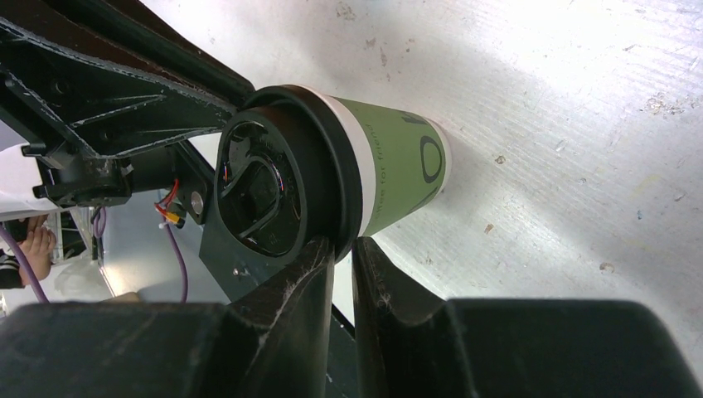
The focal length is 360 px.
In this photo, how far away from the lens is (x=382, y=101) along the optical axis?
0.854 feet

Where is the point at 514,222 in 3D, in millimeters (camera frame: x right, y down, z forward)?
(98, 14, 213)

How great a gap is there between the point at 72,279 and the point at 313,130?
2732 millimetres

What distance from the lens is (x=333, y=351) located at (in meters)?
0.346

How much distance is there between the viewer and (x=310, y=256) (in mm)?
114

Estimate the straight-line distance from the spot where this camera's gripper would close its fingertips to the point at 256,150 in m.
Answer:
0.058

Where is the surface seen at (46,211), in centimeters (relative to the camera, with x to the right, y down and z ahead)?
(-34.5, 1.4, 40.4)

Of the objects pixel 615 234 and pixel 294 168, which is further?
pixel 615 234

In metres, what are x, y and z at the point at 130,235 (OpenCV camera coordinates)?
(-0.437, 0.075, 0.715)

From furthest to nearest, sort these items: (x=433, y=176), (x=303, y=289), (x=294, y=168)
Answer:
(x=433, y=176) > (x=294, y=168) > (x=303, y=289)

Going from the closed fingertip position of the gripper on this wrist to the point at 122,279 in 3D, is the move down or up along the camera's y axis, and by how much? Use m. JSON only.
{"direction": "down", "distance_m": 0.165}

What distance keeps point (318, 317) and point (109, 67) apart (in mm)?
136

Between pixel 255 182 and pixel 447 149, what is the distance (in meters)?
0.122

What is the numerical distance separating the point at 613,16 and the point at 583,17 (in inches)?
0.48

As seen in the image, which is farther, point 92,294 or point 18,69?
point 92,294

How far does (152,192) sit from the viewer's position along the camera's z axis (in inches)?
23.25

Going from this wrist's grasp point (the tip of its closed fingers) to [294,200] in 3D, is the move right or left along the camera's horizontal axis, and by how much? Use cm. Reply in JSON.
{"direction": "left", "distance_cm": 2.0}

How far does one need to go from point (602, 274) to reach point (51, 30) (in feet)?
0.898

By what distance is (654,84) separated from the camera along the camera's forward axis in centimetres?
16.1

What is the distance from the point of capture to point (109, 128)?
179 mm

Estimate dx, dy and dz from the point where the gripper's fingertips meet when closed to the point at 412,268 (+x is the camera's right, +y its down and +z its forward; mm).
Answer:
(50, 34, 119)

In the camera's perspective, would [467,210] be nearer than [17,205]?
Yes

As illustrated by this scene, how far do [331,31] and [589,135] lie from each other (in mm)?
196

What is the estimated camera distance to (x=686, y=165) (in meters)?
0.158

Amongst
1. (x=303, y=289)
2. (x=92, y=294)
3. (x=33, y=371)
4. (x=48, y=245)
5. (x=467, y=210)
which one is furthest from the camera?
(x=92, y=294)

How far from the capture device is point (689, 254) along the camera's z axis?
16.2 cm

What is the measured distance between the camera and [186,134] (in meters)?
0.183
